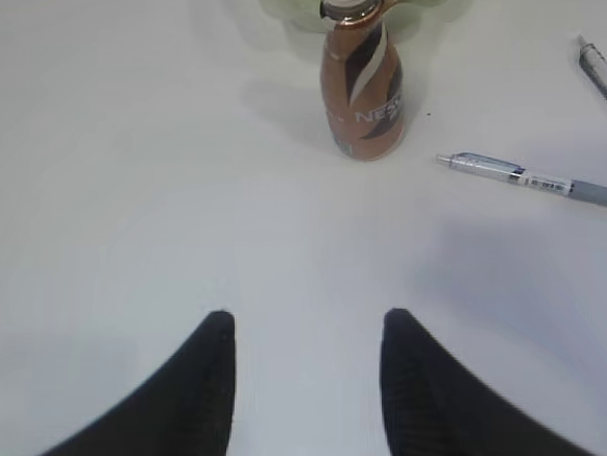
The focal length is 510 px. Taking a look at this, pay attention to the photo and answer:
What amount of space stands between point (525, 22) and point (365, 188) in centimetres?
20.5

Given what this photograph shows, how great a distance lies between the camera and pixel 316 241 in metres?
0.39

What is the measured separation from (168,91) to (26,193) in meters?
0.16

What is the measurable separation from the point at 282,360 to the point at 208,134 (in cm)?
21.3

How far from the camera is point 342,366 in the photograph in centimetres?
35.2

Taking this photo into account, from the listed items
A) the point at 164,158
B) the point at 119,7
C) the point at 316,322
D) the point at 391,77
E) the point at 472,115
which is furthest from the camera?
the point at 119,7

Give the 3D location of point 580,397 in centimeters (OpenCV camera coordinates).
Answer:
(16.8, 10.2, 31.9)

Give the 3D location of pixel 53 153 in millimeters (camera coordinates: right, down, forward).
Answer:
(-235, -70, 481)

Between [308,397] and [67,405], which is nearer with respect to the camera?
[308,397]

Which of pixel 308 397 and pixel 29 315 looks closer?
pixel 308 397

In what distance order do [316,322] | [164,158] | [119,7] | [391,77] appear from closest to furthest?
[391,77], [316,322], [164,158], [119,7]

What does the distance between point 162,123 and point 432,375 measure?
0.43 metres

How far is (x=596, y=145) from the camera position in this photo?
0.38 m

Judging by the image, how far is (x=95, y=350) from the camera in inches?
15.42

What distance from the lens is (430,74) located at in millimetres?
438

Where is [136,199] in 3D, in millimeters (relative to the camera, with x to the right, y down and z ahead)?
(-145, -24, 442)

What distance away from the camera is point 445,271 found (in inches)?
14.36

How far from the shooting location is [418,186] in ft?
1.30

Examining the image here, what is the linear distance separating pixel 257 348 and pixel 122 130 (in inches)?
9.75

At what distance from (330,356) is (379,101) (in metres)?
0.18

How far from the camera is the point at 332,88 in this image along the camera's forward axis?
34.6 cm

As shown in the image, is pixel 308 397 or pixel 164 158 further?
pixel 164 158

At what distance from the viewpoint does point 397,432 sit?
0.10 m
